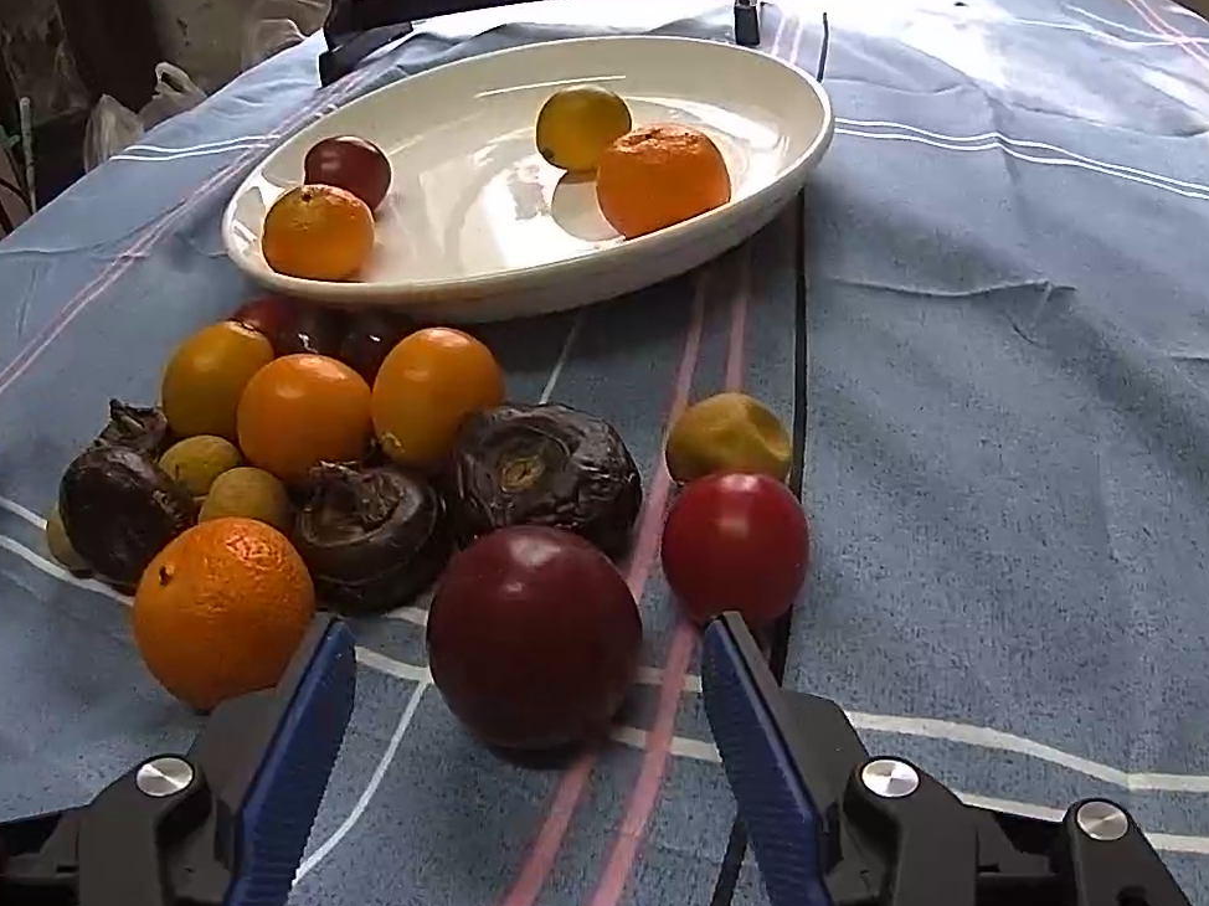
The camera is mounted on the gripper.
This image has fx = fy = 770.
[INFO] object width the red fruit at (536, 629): 1.5 inches
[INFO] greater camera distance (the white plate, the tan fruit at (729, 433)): the white plate
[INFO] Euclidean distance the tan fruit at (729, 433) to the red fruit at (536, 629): 2.6 inches
